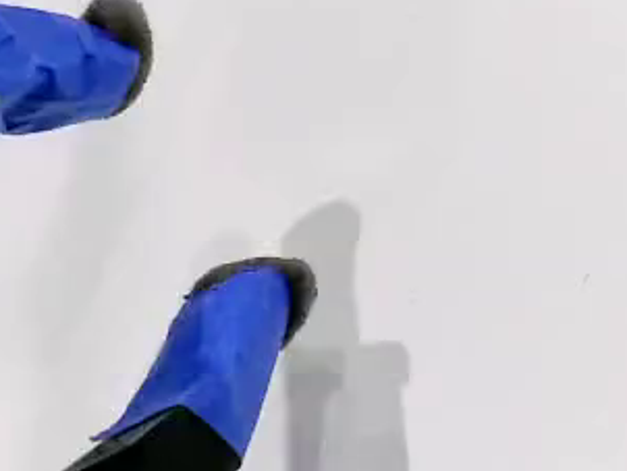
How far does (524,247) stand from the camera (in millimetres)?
138

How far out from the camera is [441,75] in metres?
0.154

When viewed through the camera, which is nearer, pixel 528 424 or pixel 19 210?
pixel 528 424

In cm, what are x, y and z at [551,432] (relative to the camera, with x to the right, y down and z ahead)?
(3.3, 2.7, 13.1)

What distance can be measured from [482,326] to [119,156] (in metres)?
0.107

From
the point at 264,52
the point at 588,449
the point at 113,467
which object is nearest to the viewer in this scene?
the point at 113,467

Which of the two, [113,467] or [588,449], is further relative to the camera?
[588,449]

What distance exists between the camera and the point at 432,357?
0.485 ft

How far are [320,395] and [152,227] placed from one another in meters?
0.060

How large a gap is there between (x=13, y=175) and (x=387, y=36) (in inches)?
4.98

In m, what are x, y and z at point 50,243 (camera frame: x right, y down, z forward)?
(-0.063, 0.002, 0.230)

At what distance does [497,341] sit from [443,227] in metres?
0.021

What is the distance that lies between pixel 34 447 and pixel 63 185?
6.1 centimetres

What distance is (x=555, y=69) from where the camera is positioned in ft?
0.453

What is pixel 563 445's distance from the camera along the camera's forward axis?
0.423ft

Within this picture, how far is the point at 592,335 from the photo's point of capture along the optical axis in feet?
0.419

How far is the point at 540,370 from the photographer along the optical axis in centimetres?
13.3

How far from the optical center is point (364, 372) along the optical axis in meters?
0.158

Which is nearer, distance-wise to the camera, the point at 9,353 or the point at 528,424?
the point at 528,424

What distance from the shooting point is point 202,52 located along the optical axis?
202 mm

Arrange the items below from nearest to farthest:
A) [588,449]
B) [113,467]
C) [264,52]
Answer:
1. [113,467]
2. [588,449]
3. [264,52]

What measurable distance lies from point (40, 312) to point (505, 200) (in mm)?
130

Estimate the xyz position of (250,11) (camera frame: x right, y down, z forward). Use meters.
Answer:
(-0.013, -0.047, 0.193)
